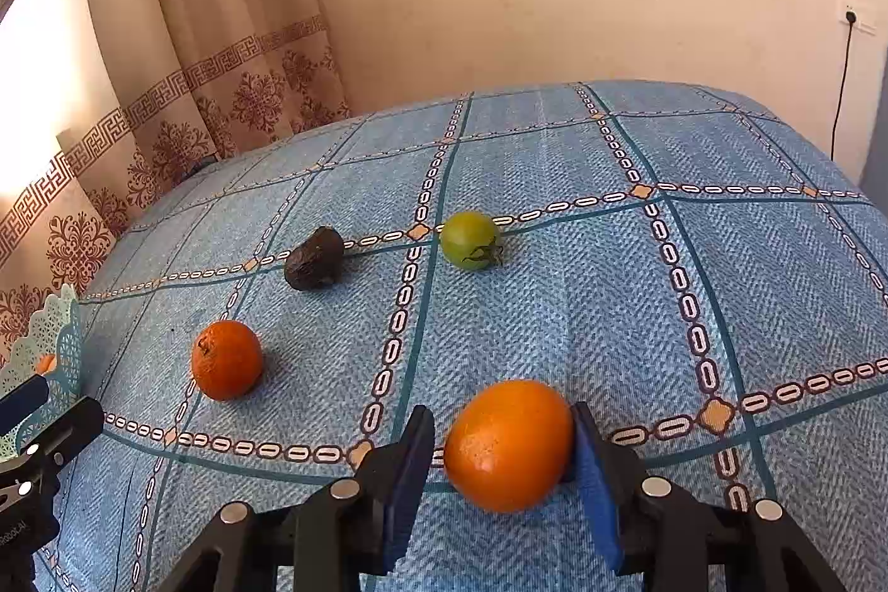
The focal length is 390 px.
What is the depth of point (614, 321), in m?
0.150
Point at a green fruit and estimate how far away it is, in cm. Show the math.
Position in the image: (470, 240)
Edges: (468, 210), (468, 269)
Span in the image = 269 − 210 = 59 px
True span ≈ 2.8 cm
Distance = focal length × true span / span in the image = 390 × 2.8 / 59 = 18.5 cm
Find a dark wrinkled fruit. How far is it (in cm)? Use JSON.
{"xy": [314, 266], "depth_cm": 18.0}
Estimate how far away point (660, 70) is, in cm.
80.1
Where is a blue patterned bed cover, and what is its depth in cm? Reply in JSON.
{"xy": [723, 303], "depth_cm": 14.0}
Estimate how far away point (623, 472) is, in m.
0.082
